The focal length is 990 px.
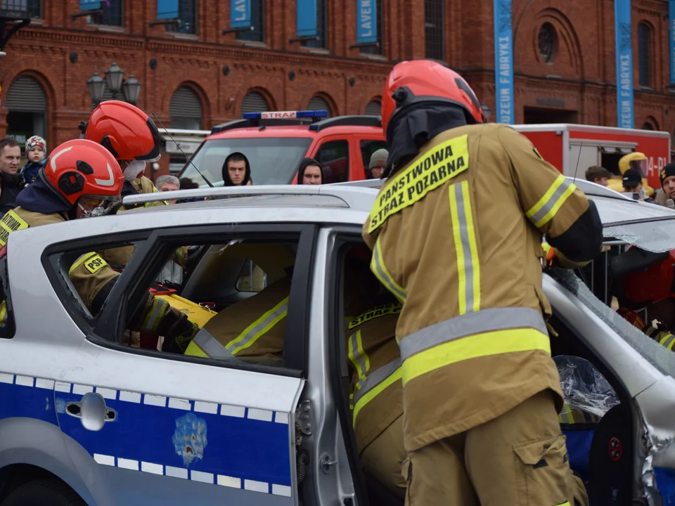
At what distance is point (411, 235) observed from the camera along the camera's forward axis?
106 inches

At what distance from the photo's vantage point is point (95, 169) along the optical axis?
15.7 ft

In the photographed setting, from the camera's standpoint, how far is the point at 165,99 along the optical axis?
27792 millimetres

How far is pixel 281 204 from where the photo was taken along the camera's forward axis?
3392mm

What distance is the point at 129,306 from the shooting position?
3453mm

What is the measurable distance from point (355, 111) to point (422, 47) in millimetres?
3913

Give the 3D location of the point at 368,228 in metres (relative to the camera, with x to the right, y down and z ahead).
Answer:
(0.09, -0.07, 2.90)

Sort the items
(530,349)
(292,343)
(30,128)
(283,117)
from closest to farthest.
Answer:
(530,349) → (292,343) → (283,117) → (30,128)

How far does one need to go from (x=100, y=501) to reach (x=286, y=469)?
28.9 inches

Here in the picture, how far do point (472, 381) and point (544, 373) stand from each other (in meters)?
0.18

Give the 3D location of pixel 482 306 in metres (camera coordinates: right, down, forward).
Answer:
(0.37, 0.14, 2.56)

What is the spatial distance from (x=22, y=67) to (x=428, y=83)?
23.9 meters

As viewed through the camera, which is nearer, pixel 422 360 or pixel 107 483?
pixel 422 360

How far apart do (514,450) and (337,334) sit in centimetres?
75

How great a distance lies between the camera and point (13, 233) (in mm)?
3748

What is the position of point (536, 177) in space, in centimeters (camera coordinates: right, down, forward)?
(52, -20, 262)

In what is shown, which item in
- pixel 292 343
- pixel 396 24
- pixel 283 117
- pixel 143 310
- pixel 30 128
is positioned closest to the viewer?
pixel 292 343

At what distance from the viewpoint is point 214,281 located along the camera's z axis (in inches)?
194

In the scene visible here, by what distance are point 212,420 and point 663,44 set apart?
46289mm

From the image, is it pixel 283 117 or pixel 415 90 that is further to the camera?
pixel 283 117

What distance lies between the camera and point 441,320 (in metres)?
2.60

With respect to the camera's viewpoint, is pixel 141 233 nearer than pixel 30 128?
Yes

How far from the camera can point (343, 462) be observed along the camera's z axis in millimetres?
2975
